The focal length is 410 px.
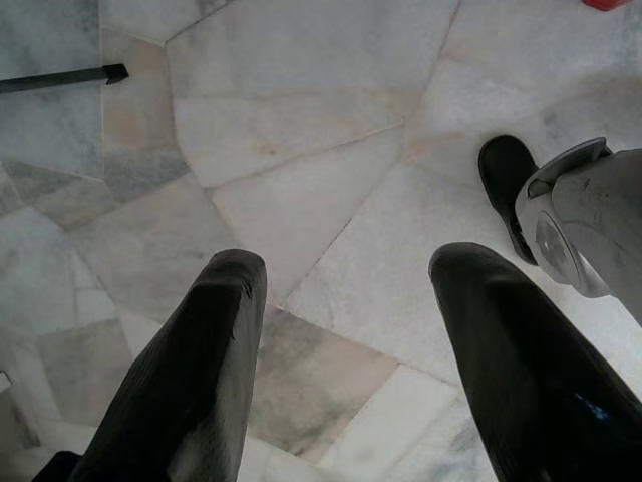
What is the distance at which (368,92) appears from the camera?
601 mm

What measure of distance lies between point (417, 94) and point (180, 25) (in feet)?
1.238

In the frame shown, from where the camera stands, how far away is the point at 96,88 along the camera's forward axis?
2.255 ft

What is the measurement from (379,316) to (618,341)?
366 mm

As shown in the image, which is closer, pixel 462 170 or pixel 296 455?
pixel 462 170

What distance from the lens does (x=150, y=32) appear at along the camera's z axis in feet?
2.090

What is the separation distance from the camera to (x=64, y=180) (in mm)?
764

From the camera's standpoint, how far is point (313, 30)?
0.589 meters

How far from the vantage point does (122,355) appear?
2.866 ft

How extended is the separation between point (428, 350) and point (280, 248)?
1.005 ft

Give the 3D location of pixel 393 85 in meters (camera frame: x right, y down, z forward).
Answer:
(0.100, -0.224, 0.592)

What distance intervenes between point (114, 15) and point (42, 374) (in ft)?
2.638

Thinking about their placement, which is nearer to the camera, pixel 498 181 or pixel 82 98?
pixel 498 181

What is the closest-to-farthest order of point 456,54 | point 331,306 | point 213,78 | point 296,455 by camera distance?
point 456,54 < point 213,78 < point 331,306 < point 296,455

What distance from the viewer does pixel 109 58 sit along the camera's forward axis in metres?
0.665

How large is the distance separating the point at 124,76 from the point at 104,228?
284 mm

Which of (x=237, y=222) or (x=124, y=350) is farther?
(x=124, y=350)

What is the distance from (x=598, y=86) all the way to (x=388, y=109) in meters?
0.279

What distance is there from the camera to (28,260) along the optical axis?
857 mm

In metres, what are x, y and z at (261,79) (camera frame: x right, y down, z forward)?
(-0.097, -0.246, 0.624)

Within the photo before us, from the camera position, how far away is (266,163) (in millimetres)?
662

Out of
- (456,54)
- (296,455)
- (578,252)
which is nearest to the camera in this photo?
(578,252)

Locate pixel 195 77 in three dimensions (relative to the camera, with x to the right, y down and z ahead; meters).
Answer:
(-0.205, -0.257, 0.644)
